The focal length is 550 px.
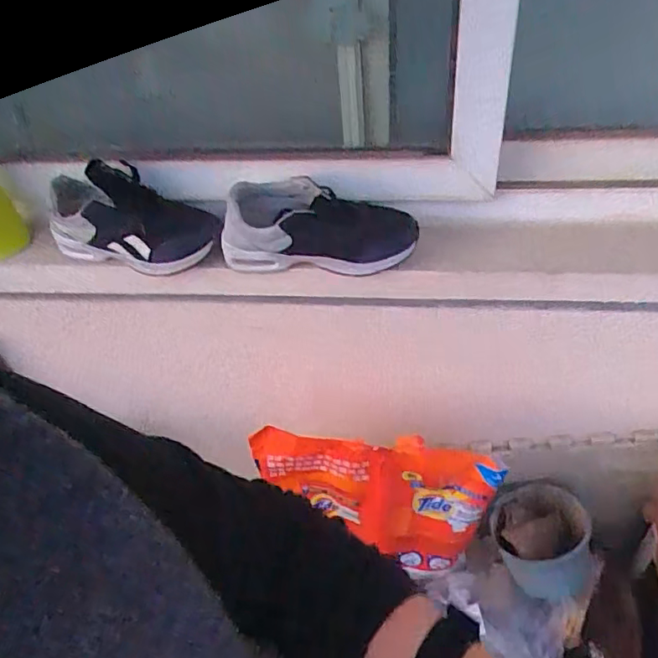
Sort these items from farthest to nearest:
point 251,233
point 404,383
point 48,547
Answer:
point 404,383, point 251,233, point 48,547

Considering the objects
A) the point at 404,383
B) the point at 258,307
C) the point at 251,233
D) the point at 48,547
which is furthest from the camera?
the point at 404,383

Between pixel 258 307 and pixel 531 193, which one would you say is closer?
pixel 531 193

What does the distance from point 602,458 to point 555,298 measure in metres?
0.34

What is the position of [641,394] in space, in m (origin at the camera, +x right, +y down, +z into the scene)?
(0.436, 0.091, 0.762)

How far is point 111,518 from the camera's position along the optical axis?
0.22m

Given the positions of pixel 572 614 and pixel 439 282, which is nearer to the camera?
pixel 439 282

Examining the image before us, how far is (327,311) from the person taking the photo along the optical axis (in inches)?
29.51

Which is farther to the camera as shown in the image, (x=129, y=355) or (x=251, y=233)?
(x=129, y=355)

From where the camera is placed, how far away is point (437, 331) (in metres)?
0.76

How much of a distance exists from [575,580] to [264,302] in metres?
0.60

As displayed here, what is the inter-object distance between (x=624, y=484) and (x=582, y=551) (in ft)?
0.60

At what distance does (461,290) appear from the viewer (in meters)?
0.68

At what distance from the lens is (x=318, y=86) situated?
0.80m

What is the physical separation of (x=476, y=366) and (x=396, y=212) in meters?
0.27

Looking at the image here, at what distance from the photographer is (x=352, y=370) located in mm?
822

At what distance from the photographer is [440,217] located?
70.6cm

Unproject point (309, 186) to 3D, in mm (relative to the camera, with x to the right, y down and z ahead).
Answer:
(-23, -172, 661)

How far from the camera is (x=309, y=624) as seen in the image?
34.9cm

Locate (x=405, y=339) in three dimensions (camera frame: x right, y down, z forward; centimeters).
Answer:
(11.0, 1.6, 78.6)

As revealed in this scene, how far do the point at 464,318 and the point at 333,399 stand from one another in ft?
0.81

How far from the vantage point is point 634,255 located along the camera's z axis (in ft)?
2.22

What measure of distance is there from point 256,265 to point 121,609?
0.53m
